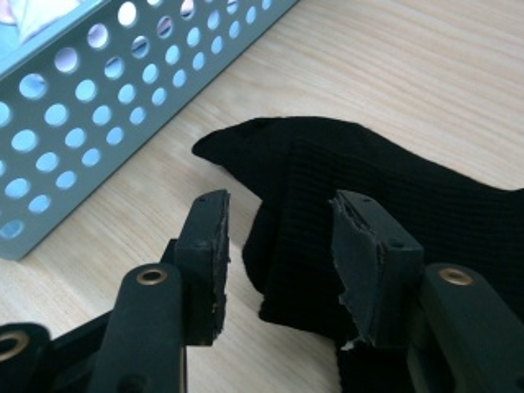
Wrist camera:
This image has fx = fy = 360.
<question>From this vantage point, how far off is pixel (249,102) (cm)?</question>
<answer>20.3 cm</answer>
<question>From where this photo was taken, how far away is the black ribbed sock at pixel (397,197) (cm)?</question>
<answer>15.8 cm</answer>
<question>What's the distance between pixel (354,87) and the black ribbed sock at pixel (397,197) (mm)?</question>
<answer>80 mm</answer>
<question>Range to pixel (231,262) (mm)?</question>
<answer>160 mm</answer>
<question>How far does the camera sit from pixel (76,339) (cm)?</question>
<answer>6.1 cm</answer>
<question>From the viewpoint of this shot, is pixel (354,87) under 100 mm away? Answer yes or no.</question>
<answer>no</answer>
